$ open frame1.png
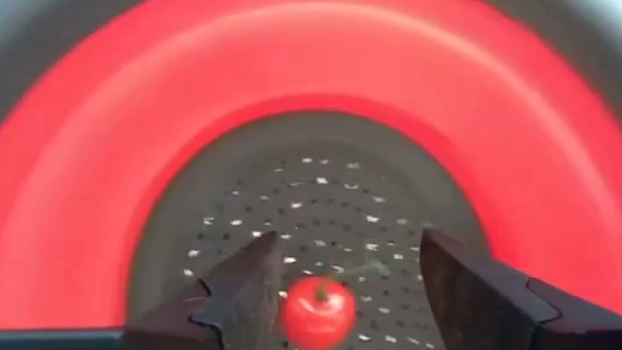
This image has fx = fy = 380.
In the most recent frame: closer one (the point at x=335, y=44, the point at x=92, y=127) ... the point at x=92, y=127
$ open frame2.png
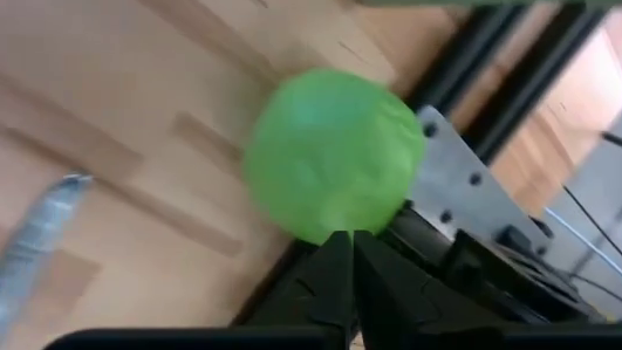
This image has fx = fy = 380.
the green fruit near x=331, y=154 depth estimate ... 14.6 centimeters
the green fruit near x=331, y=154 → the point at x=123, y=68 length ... 9.8 centimeters
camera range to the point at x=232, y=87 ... 18.7 centimeters
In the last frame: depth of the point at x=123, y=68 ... 16.7 centimeters
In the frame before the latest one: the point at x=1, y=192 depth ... 8.3 centimeters
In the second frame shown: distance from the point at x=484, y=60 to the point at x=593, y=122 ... 15.8 centimeters
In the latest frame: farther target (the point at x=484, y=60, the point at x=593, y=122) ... the point at x=593, y=122
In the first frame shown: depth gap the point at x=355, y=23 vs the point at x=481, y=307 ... 5.0 centimeters
